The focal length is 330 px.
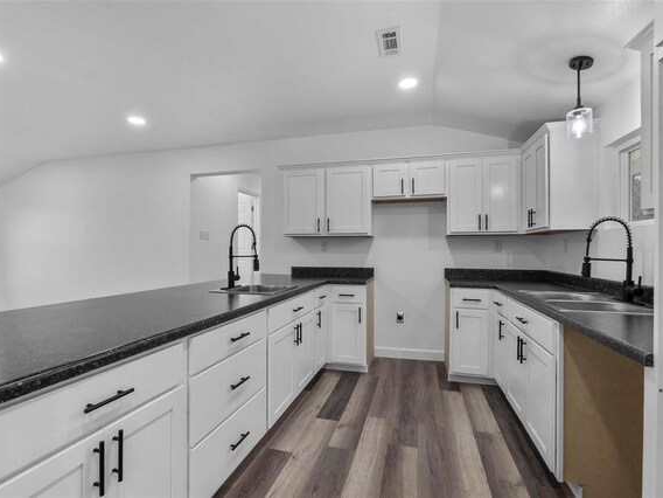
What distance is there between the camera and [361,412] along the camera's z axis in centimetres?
248

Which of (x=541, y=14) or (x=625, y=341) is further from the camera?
(x=541, y=14)

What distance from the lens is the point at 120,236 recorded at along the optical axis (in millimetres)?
4873

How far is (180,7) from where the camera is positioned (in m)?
2.04

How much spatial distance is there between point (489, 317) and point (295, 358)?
1.74m

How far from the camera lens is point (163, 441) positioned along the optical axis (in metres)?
1.21

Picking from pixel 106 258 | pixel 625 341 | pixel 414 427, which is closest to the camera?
pixel 625 341

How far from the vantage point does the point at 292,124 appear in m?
3.68

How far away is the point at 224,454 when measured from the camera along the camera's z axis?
159 cm

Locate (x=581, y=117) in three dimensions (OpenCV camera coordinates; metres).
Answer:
(1.51, -0.79, 1.96)

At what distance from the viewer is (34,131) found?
163 inches

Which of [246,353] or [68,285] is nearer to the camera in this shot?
[246,353]

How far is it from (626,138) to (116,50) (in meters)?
3.74

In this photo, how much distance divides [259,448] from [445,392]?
1.62 metres

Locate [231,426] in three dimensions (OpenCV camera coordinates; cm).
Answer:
(-49, 87, 165)

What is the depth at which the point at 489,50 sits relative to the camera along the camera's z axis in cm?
225

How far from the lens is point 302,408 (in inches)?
101

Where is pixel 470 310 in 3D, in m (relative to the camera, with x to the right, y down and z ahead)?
(1.27, 0.56, 2.98)

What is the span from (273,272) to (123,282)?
243cm

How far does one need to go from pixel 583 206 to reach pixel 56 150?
633 cm

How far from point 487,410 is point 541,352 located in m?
0.94

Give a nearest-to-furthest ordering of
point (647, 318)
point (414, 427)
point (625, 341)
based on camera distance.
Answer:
1. point (625, 341)
2. point (647, 318)
3. point (414, 427)

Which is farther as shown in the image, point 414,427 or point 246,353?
point 414,427
